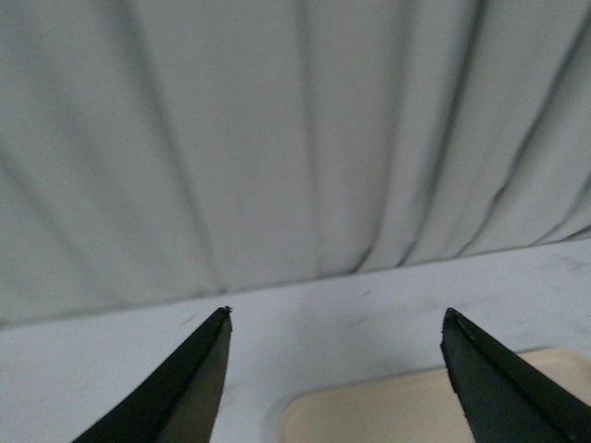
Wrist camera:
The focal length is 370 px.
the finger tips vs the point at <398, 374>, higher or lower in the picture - higher
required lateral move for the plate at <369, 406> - right
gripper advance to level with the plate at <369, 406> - 13.7 centimetres
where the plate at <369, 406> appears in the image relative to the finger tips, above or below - below
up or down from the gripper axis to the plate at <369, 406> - down
